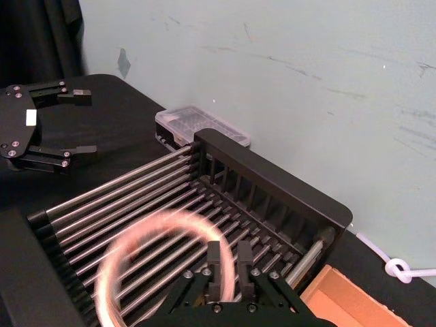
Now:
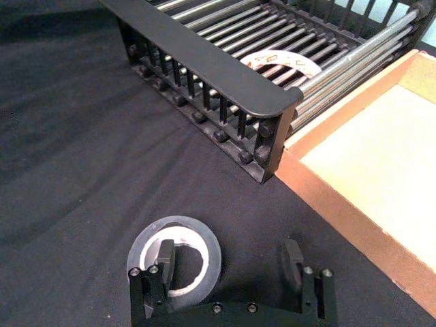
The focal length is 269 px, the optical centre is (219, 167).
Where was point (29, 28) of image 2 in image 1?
out of view
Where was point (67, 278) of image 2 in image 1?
out of view
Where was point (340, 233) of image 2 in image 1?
out of view
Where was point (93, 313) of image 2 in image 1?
out of view
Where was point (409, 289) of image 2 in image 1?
out of view
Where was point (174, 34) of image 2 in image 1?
[46, 313]
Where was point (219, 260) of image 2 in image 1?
out of view
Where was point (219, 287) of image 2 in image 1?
out of view
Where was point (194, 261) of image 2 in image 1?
out of view
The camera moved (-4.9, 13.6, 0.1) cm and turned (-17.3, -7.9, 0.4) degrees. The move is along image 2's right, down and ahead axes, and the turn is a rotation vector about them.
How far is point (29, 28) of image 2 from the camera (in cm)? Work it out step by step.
In image 1: out of view, so can't triangulate
Depth ≈ 37.9 cm
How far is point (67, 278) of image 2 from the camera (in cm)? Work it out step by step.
In image 1: out of view, so can't triangulate
Depth ≈ 18.3 cm
